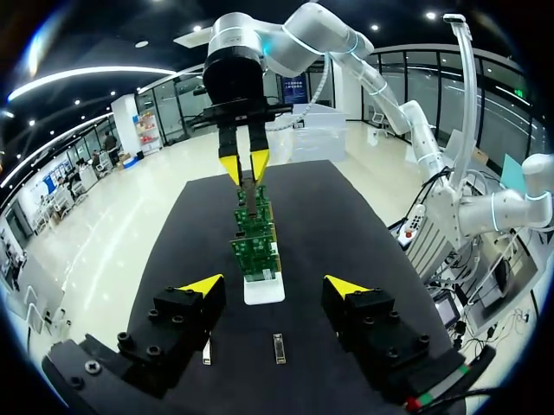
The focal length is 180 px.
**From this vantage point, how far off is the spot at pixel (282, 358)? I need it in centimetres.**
~23.0 cm

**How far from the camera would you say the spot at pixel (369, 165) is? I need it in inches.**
~99.2 in

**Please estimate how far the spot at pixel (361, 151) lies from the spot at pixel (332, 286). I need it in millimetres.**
~3447 mm

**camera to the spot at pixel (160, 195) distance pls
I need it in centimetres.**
~244.1 cm

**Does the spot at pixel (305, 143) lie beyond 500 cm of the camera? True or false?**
False

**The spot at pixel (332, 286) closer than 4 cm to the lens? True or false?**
False

